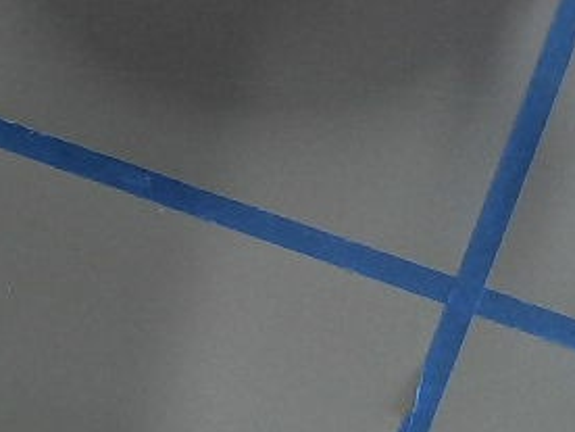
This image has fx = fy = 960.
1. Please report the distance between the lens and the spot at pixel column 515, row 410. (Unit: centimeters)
34.4 centimeters
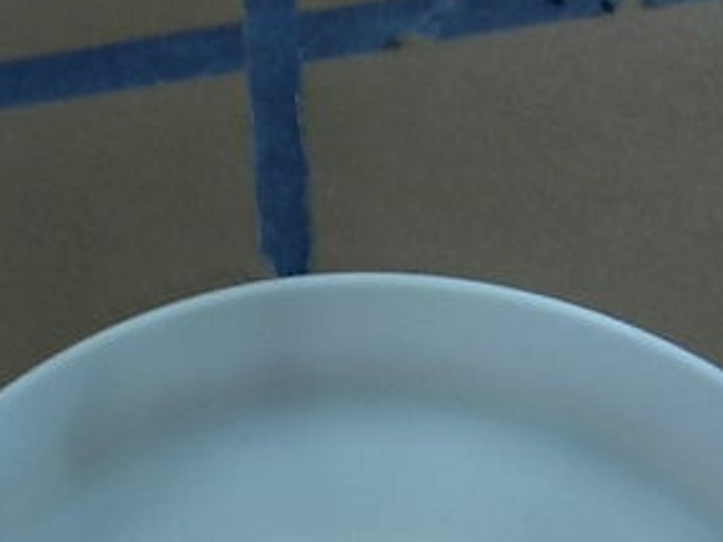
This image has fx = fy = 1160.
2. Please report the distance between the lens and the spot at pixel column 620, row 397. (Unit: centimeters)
17.4 centimeters
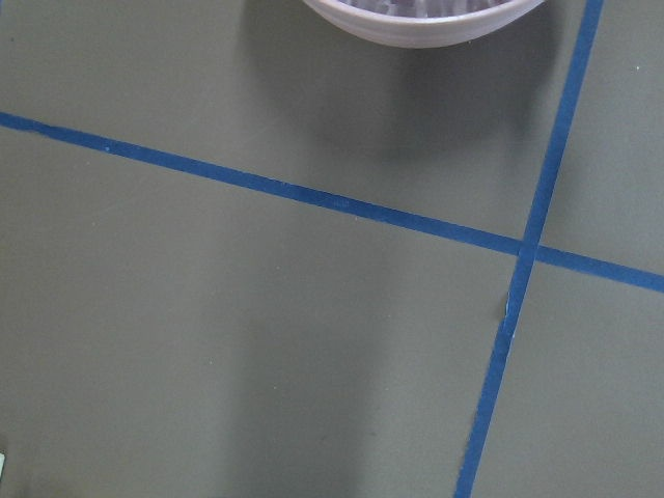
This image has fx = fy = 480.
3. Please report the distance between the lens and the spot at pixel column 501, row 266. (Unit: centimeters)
30.3 centimeters
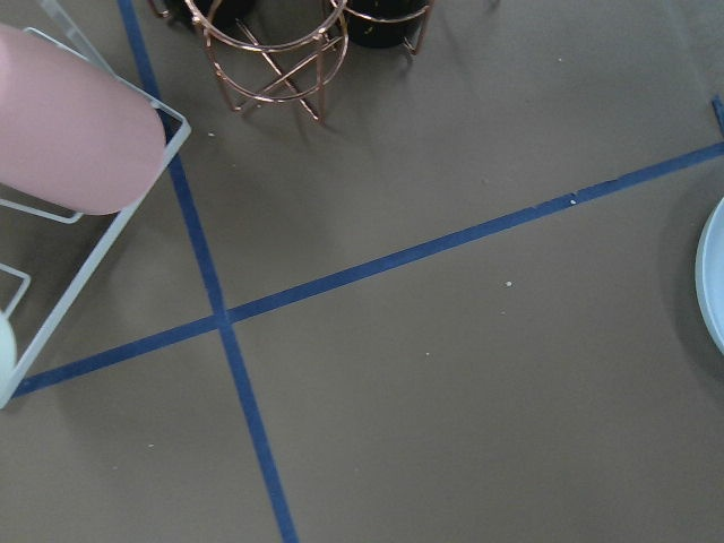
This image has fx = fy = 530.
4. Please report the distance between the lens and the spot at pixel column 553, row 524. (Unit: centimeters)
34.8 centimeters
